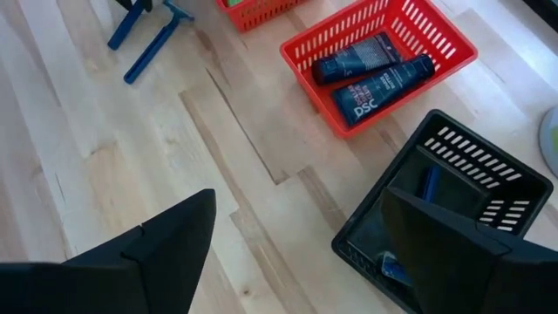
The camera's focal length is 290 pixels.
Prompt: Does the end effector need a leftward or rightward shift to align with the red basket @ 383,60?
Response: Right!

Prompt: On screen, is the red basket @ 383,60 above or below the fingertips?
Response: In the camera image, the red basket @ 383,60 is above the fingertips.

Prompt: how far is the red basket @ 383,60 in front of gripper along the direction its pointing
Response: Roughly 23.3 cm ahead of the tips.

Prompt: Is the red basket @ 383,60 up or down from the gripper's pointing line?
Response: For pointing at the red basket @ 383,60, the required vertical shift in gripper coordinates is up.

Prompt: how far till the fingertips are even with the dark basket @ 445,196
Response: 15.1 cm more.

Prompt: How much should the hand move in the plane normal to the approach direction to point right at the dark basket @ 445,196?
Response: Move the gripper 15.4 cm to the right and 8.0 cm down.

